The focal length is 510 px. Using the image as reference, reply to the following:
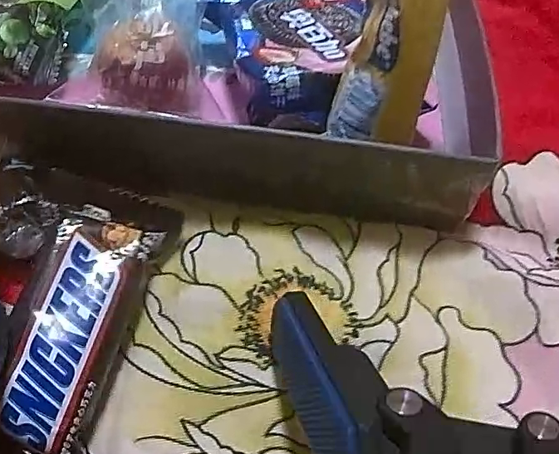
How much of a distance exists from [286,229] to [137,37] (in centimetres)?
7.6

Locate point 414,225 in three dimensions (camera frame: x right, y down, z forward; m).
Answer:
(0.043, 0.000, 0.157)

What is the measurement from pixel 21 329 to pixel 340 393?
7.9 centimetres

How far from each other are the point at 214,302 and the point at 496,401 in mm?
83

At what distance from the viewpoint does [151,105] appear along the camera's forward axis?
15.5cm

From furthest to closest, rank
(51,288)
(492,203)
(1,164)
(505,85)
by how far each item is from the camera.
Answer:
1. (505,85)
2. (492,203)
3. (1,164)
4. (51,288)

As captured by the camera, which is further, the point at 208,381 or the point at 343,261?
the point at 343,261

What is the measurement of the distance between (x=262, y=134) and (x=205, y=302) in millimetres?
48

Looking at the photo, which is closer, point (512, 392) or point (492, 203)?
point (512, 392)

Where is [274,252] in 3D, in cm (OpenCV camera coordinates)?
(-0.1, 0.7, 14.7)

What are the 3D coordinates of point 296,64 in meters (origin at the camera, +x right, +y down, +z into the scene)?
(0.006, -0.050, 0.153)

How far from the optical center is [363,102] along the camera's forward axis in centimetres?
13.3

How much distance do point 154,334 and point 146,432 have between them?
2.8 cm

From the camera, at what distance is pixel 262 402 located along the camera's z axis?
12.3cm

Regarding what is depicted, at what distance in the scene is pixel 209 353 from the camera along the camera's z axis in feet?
0.43

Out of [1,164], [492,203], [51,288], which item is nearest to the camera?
[51,288]

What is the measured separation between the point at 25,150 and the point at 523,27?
0.734 feet

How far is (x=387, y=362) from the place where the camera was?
0.13 m

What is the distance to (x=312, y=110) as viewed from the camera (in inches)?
5.99

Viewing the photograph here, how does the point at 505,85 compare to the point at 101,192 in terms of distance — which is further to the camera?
the point at 505,85

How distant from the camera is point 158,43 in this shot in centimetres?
14.7

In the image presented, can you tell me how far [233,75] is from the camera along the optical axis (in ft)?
0.61

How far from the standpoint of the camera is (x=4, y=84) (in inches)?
6.93
